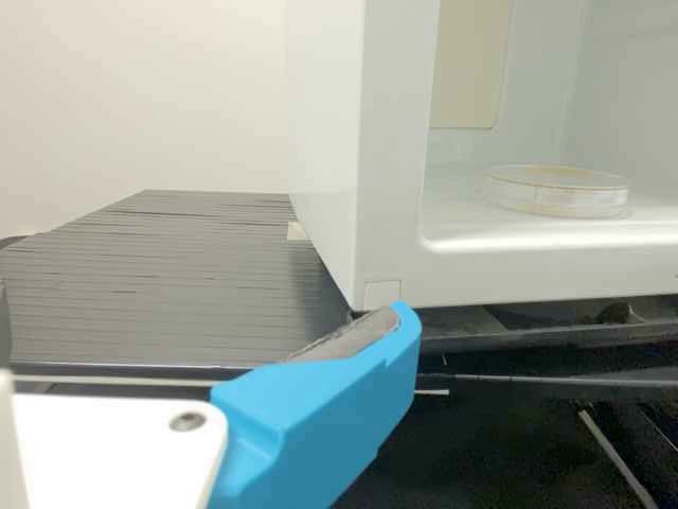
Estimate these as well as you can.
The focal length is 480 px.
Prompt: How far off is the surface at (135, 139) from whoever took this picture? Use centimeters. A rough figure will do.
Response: 77 centimeters

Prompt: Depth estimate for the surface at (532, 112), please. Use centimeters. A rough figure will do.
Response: 48 centimeters

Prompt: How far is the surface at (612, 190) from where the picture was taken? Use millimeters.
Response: 290 millimeters

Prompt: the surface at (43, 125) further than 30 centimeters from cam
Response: Yes

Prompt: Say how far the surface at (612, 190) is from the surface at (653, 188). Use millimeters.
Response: 147 millimeters

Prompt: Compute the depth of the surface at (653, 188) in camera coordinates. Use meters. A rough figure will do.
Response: 0.40 meters

